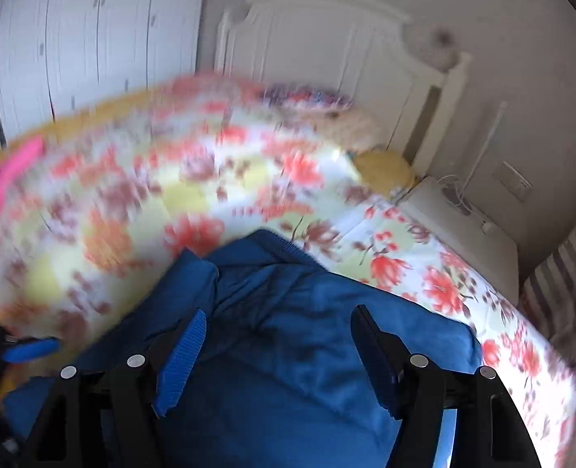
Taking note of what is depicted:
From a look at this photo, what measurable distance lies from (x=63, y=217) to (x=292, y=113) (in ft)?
2.56

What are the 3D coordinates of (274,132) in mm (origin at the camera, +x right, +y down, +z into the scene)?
(-24, -187, 438)

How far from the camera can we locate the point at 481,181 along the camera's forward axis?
78.4 cm

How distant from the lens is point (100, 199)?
0.27 m

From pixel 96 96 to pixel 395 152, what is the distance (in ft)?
6.54

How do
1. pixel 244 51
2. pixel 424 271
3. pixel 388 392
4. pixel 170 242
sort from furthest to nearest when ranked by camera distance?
pixel 244 51 → pixel 424 271 → pixel 170 242 → pixel 388 392

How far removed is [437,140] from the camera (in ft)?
2.74

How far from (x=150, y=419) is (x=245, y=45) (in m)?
1.75

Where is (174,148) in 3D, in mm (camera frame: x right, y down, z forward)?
(-171, -133, 344)

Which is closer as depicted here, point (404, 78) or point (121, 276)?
point (121, 276)

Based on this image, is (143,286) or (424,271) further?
(424,271)

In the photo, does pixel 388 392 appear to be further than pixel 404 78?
No

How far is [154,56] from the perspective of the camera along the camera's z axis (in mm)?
1392

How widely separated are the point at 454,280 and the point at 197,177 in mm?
410

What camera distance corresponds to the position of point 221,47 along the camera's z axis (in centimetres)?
137.2

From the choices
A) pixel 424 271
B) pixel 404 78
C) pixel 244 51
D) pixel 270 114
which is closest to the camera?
pixel 424 271

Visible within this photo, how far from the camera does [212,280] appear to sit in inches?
8.14

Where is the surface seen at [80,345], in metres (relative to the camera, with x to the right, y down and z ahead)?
(-0.209, 0.109, 0.171)

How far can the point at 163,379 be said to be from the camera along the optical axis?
0.203 ft

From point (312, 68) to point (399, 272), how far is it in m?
1.15

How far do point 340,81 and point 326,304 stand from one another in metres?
1.13

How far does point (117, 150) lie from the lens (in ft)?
1.08

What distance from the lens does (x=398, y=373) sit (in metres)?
0.07
